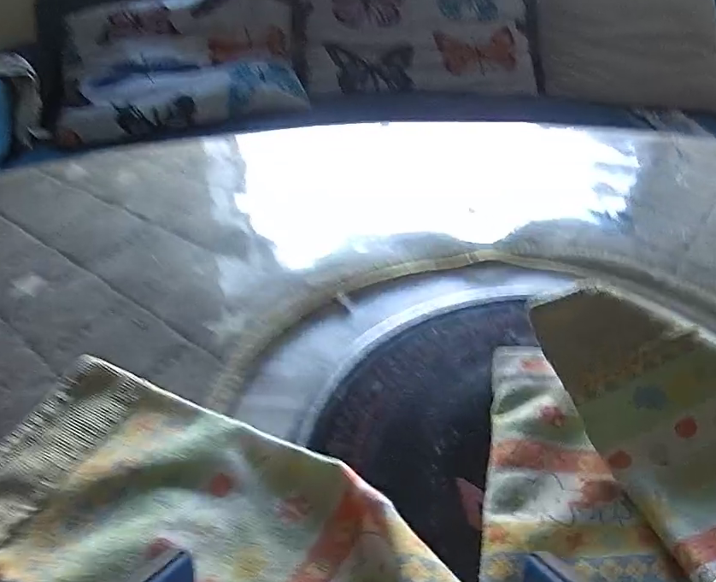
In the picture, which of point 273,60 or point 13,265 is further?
point 273,60

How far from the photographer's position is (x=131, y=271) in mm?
330

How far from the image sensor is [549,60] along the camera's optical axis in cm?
162.2

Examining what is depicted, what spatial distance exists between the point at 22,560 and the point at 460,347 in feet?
0.650

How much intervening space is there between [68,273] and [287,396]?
16.3 cm

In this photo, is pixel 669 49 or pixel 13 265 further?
pixel 669 49

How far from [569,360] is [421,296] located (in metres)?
0.092

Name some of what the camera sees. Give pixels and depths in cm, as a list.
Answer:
- grey quilted table (55,284): 32.3 cm

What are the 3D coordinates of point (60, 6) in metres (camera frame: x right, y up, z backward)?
(-0.809, 0.828, -1.506)

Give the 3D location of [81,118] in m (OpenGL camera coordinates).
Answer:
(-0.637, 0.426, -1.354)

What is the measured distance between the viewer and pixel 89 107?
1.376 meters

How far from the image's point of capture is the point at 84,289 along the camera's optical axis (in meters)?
0.319

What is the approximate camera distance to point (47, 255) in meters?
0.350

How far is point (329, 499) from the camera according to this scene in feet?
0.668

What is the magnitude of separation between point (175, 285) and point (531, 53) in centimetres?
157.1

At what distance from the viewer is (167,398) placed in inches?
9.44

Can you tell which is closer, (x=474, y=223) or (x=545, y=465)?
(x=545, y=465)

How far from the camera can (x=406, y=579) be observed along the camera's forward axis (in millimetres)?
172
